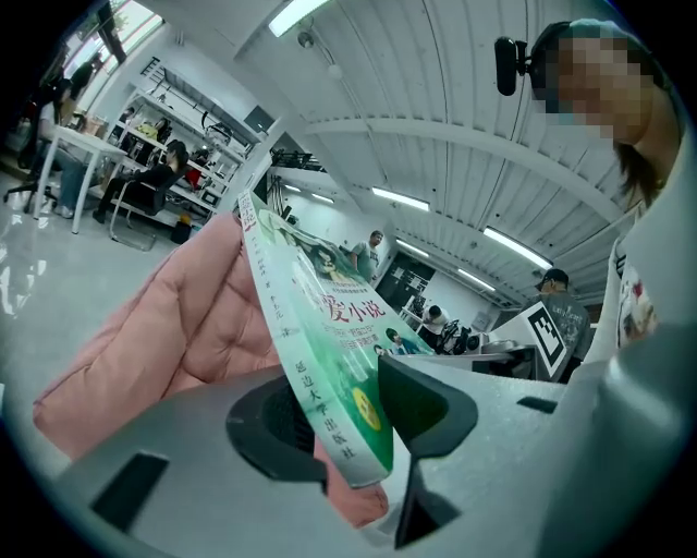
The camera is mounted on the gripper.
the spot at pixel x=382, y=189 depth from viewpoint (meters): 3.22
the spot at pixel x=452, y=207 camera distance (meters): 2.60
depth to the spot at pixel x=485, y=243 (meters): 2.80
